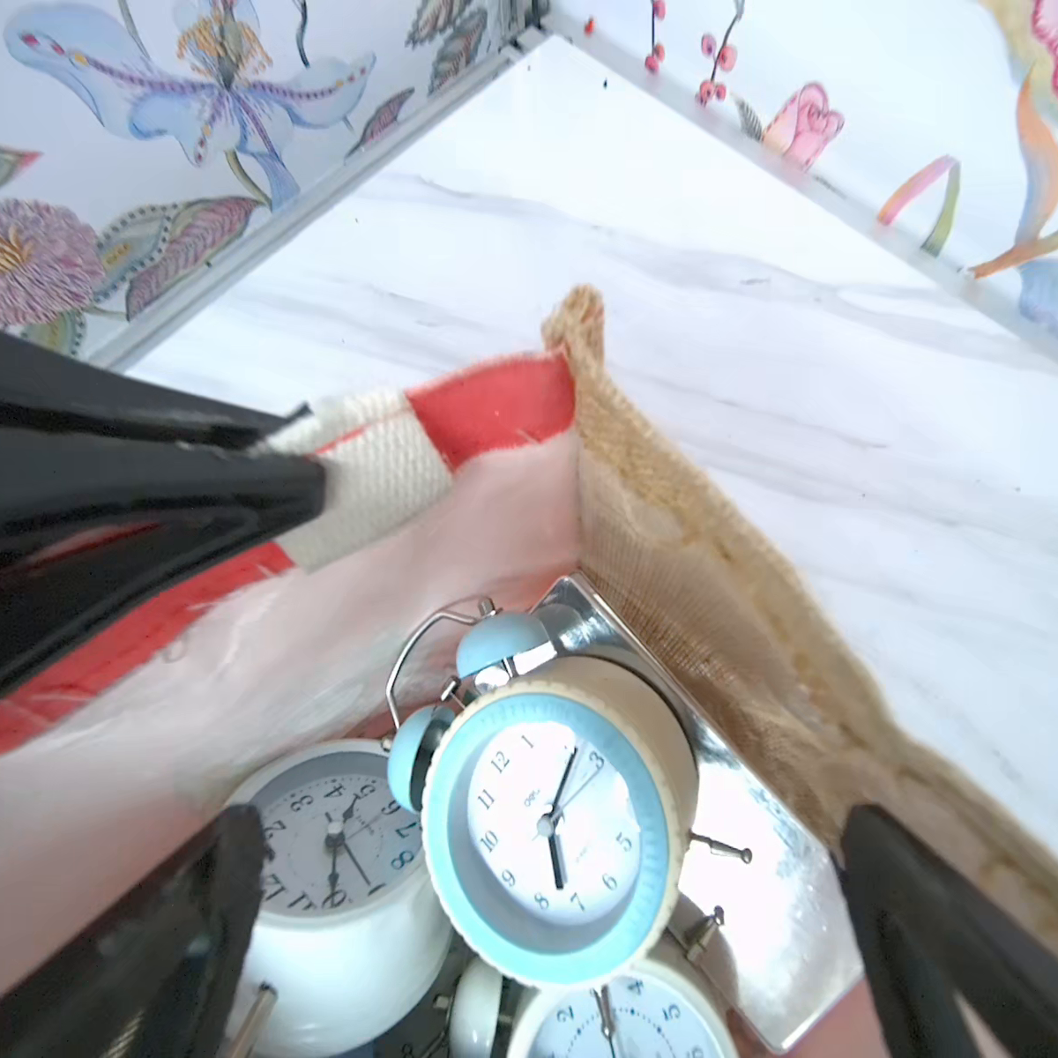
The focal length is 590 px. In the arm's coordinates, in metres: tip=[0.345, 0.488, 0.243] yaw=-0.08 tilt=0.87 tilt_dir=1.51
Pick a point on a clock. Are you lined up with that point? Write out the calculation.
Clock: at (553, 835)
Going straight down, the gripper lands at: (556, 814)
Offset right in the picture ≈ -0.002 m
Offset up in the picture ≈ -0.005 m
Picture right, in the arm's axes = (cos(yaw), sin(yaw)) = (cos(-0.08), sin(-0.08)) = (0.997, -0.080)
Picture up, in the arm's axes = (-sin(yaw), cos(yaw)) = (0.080, 0.997)
Move = offset right * picture right + offset up * picture up = -0.002 * (0.997, -0.080) + (-0.005) * (0.080, 0.997) = (-0.002, -0.005) m
Goal = tip + move = (0.345, 0.488) + (-0.002, -0.005) = (0.343, 0.483) m
Distance to move = sqrt((-0.002)^2 + (-0.005)^2) = 0.005 m
Lined up (within 0.02 m)? 0.005 < 0.02, so yes
